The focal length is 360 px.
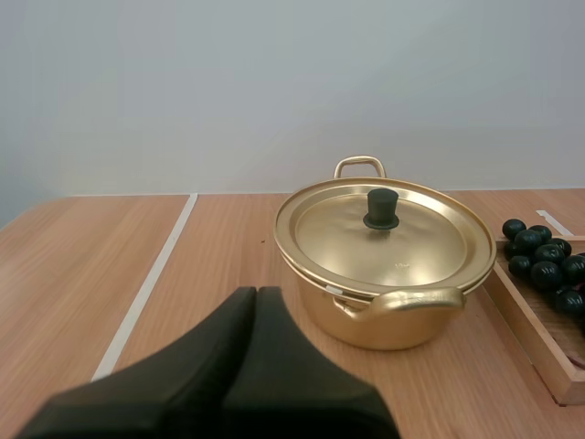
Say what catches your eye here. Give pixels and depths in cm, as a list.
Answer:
- pot [383, 265]: 24.6 cm

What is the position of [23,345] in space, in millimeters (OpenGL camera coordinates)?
(-219, -101, -279)

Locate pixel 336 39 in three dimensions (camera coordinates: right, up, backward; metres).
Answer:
(0.043, 0.202, -0.399)

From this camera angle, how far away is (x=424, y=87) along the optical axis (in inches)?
16.80

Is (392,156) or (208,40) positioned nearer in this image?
(208,40)

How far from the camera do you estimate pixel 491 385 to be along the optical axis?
0.804 ft

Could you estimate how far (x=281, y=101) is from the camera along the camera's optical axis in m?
0.436

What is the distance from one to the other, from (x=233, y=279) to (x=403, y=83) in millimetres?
301

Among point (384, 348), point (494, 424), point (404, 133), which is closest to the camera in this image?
point (494, 424)

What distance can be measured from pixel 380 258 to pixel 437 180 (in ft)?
0.942

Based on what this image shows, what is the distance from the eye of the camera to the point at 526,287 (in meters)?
0.311

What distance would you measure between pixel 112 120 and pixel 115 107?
0.060ft

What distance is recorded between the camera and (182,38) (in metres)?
0.399

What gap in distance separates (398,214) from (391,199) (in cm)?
3.1

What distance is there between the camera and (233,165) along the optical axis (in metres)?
0.481

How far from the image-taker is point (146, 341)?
0.280m

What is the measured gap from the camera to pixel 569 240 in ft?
1.160
